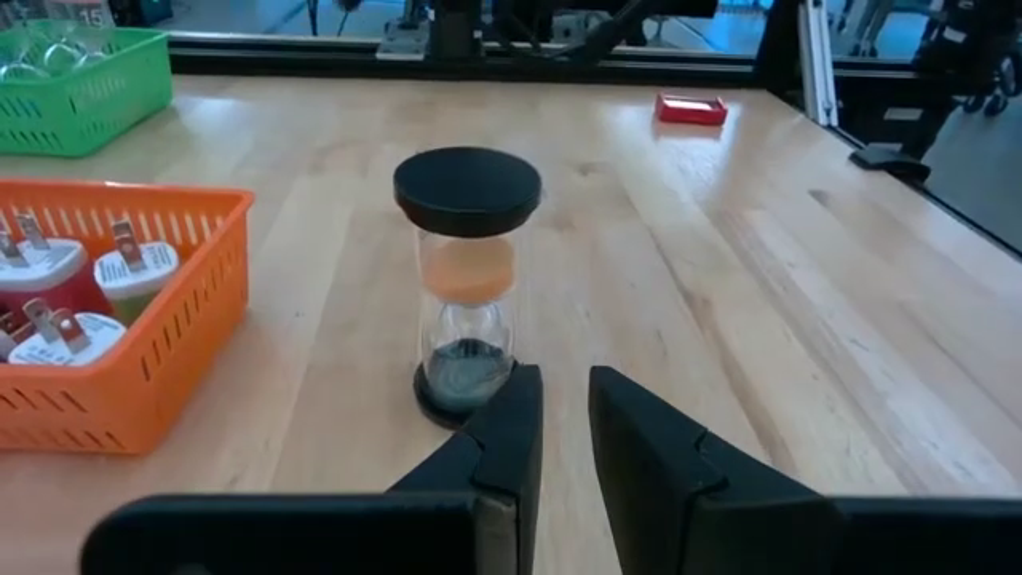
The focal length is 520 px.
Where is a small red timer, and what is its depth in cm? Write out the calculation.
Location: (682, 111)
Opposite edges: (655, 106), (726, 113)
Size in the image = sqrt((726 - 655)^2 + (113 - 106)^2) = 71 px
Physical size: about 6.6 cm
Distance from the camera = focal length * physical size / size in the image = 520 * 6.6 / 71 = 48.3 cm
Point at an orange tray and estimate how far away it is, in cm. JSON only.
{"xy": [101, 408], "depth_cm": 16.3}
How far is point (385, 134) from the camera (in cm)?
42.6
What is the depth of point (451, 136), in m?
0.430
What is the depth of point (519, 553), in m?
0.063
